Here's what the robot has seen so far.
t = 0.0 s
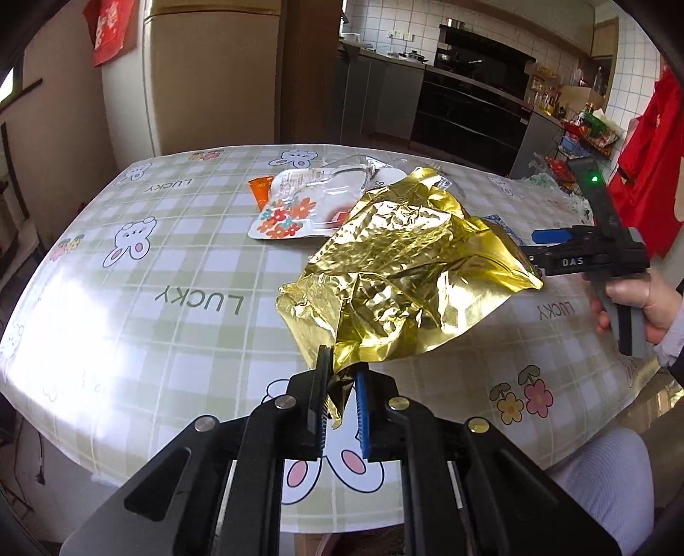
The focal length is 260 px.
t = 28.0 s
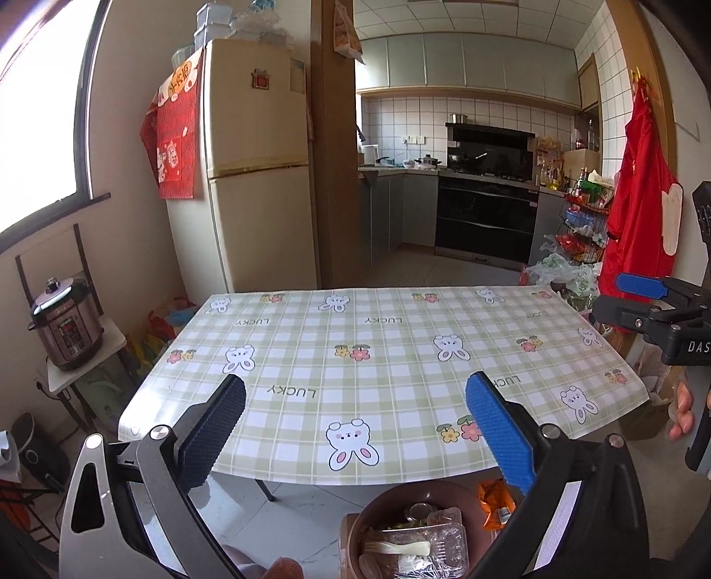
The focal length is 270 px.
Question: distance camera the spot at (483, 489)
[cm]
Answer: It's about 36 centimeters away.

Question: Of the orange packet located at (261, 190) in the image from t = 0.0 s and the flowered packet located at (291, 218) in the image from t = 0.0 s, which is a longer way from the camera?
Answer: The orange packet, I'd say.

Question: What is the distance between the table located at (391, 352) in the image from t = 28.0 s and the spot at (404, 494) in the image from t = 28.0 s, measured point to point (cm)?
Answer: Roughly 30 centimeters.

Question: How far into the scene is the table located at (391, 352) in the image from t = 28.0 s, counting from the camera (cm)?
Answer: Looks like 58 centimeters.

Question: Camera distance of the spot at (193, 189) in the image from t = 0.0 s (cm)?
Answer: Its depth is about 35 centimeters.

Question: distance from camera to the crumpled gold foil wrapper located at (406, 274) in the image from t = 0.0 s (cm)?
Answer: The crumpled gold foil wrapper located at (406, 274) in the image from t = 0.0 s sits about 10 centimeters away.

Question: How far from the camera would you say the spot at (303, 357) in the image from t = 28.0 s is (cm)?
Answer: Approximately 58 centimeters.

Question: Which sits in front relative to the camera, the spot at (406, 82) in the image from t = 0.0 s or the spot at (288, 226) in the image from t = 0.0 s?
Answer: The spot at (288, 226) in the image from t = 0.0 s is closer.

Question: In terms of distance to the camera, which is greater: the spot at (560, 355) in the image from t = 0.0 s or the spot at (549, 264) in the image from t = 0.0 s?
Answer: The spot at (560, 355) in the image from t = 0.0 s is further.

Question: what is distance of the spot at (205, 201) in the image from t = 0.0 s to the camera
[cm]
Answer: About 33 centimeters.

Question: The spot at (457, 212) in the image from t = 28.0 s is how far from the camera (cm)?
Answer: Somewhere near 223 centimeters.

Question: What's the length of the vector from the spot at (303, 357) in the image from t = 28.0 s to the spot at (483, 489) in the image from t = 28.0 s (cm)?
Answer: Straight line: 46 centimeters.

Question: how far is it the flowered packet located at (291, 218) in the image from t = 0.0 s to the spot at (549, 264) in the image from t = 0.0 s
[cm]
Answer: Looks like 26 centimeters.

